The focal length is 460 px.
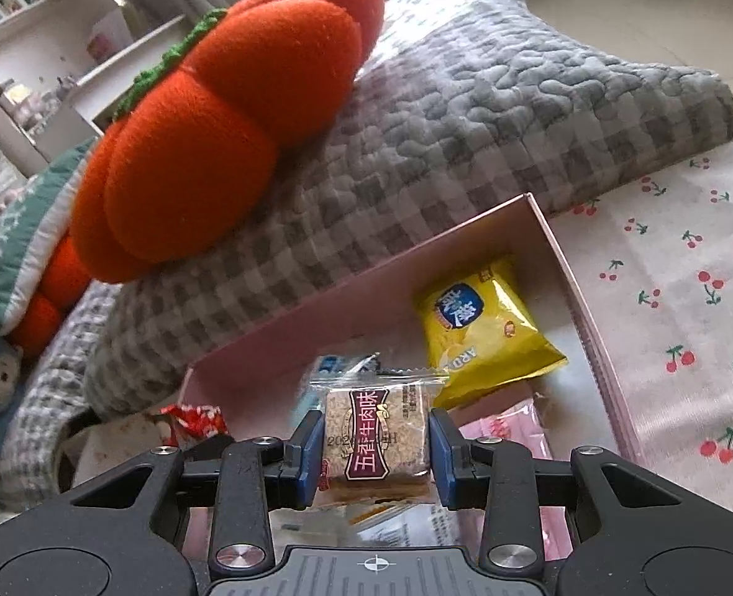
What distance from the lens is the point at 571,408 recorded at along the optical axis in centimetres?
18.4

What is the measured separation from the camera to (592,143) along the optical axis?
0.241m

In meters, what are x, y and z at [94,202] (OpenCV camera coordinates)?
(-0.224, -0.080, 0.329)

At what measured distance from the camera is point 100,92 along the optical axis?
117.9cm

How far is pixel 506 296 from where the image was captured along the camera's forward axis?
0.212 m

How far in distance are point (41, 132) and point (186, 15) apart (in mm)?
829

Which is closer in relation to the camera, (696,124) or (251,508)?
(251,508)

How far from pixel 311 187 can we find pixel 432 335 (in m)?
0.154

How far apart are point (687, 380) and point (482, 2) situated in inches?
17.31

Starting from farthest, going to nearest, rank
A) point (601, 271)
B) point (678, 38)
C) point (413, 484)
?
point (678, 38) → point (601, 271) → point (413, 484)

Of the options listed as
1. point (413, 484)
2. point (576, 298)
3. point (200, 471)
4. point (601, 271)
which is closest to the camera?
point (200, 471)

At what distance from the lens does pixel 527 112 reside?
253 millimetres

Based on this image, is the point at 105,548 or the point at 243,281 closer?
the point at 105,548

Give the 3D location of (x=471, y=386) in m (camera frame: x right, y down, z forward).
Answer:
(0.045, 0.038, 0.193)

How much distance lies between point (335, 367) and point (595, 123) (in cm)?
21.0

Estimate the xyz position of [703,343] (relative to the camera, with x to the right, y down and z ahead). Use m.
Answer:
(0.147, 0.019, 0.162)

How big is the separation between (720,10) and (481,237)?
129.0 centimetres

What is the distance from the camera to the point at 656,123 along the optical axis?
0.741 feet

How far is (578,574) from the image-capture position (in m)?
0.048

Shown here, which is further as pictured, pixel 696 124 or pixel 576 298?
pixel 696 124

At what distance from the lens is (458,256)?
24.3 centimetres

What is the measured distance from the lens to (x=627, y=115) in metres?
0.230

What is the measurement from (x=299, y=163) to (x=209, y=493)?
30.1 centimetres
